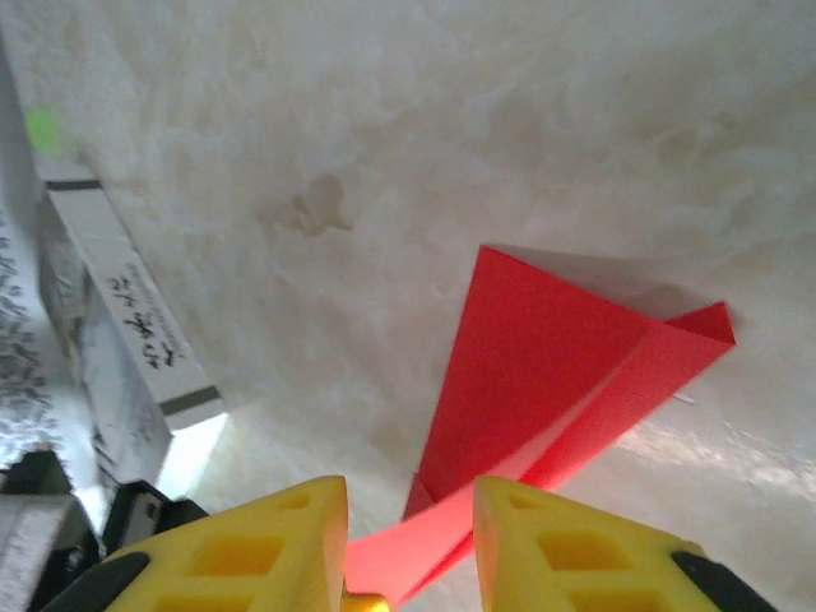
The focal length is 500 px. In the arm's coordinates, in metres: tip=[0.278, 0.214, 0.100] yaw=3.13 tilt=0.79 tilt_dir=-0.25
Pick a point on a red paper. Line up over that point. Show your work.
Red paper: at (556, 369)
Where the gripper would land: (602, 373)
Offset right in the picture ≈ -0.015 m
Offset up in the picture ≈ -0.004 m
Picture right, in the arm's axes = (cos(yaw), sin(yaw)) = (cos(3.13), sin(3.13)) = (-1.000, 0.012)
Picture up, in the arm's axes = (-sin(yaw), cos(yaw)) = (-0.012, -1.000)
Move = offset right × picture right + offset up × picture up = -0.015 × (-1.000, 0.012) + (-0.004) × (-0.012, -1.000) = (0.015, 0.004) m
Target = tip + move = (0.278, 0.214) + (0.015, 0.004) = (0.293, 0.218) m
Length of the move = √(0.015² + 0.004²) = 0.016 m
Lined up before the move (within 0.02 m)? 0.016 < 0.02, so yes
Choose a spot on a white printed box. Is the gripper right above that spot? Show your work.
White printed box: at (160, 415)
Where the gripper would land: (602, 373)
Offset right in the picture ≈ -0.279 m
Offset up in the picture ≈ -0.101 m
Picture right, in the arm's axes = (cos(yaw), sin(yaw)) = (cos(3.13), sin(3.13)) = (-1.000, 0.012)
Picture up, in the arm's axes = (-sin(yaw), cos(yaw)) = (-0.012, -1.000)
Move = offset right × picture right + offset up × picture up = -0.279 × (-1.000, 0.012) + (-0.101) × (-0.012, -1.000) = (0.280, 0.098) m
Target = tip + move = (0.278, 0.214) + (0.280, 0.098) = (0.558, 0.312) m
Length of the move = √(0.280² + 0.098²) = 0.297 m
Lined up (within 0.02 m)? 0.297 ≥ 0.02, so no
